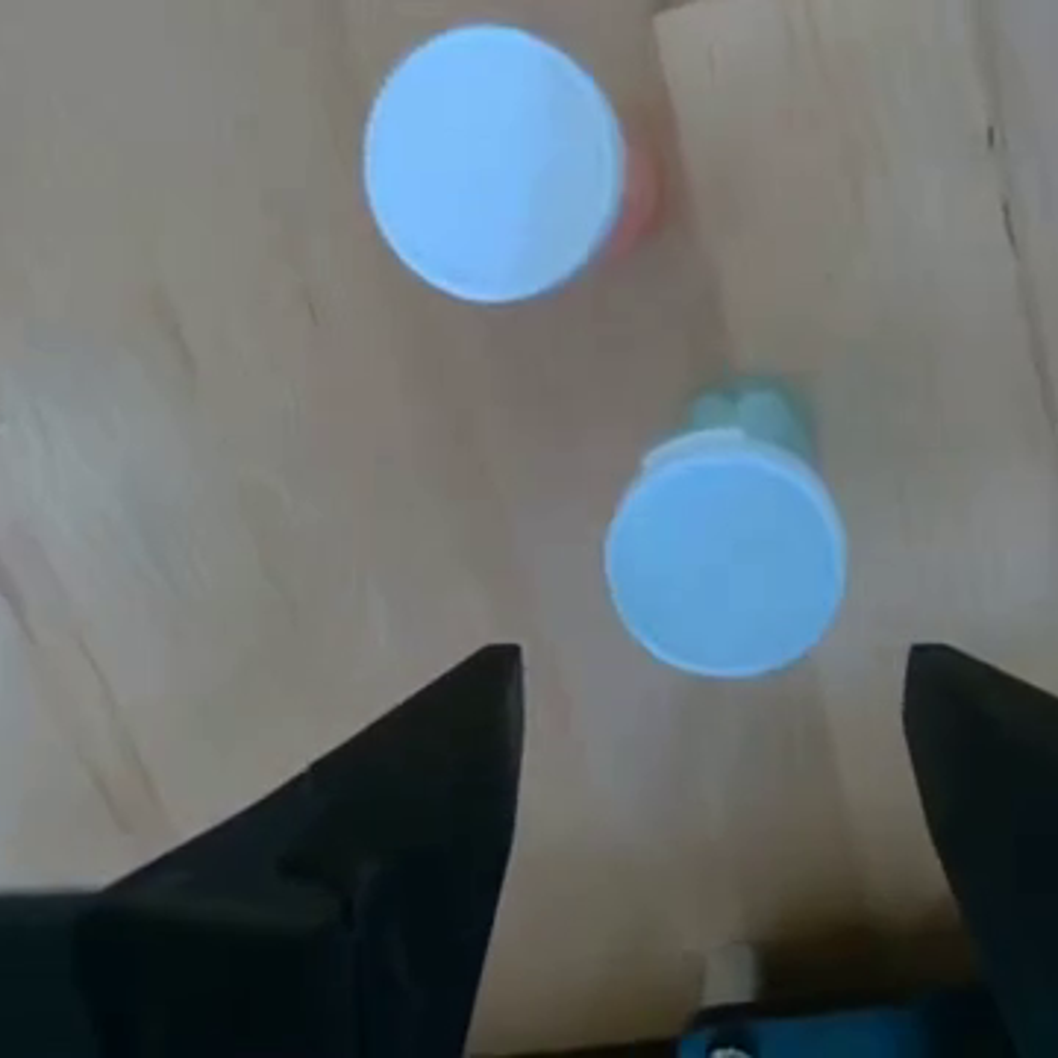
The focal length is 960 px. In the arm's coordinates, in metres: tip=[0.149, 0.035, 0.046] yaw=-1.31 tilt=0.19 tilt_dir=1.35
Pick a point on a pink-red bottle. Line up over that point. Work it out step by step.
Pink-red bottle: at (489, 163)
Spot straight below the gripper: (726, 690)
Offset right in the picture ≈ -0.024 m
Offset up in the picture ≈ 0.056 m
Picture right, in the arm's axes = (cos(yaw), sin(yaw)) = (cos(-1.31), sin(-1.31)) = (0.258, -0.966)
Picture up, in the arm's axes = (-sin(yaw), cos(yaw)) = (0.966, 0.258)
Move = offset right × picture right + offset up × picture up = -0.024 × (0.258, -0.966) + 0.056 × (0.966, 0.258) = (0.048, 0.038) m
Goal = tip + move = (0.149, 0.035) + (0.048, 0.038) = (0.197, 0.073) m
Distance to move = √(0.048² + 0.038²) = 0.061 m
Lined up already (within 0.02 m)? 0.061 ≥ 0.02, so no
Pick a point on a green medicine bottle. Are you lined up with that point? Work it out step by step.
Green medicine bottle: at (721, 553)
Spot straight below the gripper: (726, 690)
Offset right in the picture ≈ 0.000 m
Offset up in the picture ≈ 0.018 m
Picture right, in the arm's axes = (cos(yaw), sin(yaw)) = (cos(-1.31), sin(-1.31)) = (0.258, -0.966)
Picture up, in the arm's axes = (-sin(yaw), cos(yaw)) = (0.966, 0.258)
Move = offset right × picture right + offset up × picture up = 0.000 × (0.258, -0.966) + 0.018 × (0.966, 0.258) = (0.017, 0.005) m
Goal = tip + move = (0.149, 0.035) + (0.017, 0.005) = (0.166, 0.040) m
Distance to move = √(0.017² + 0.005²) = 0.018 m
Lined up (within 0.02 m)? 0.018 < 0.02, so yes
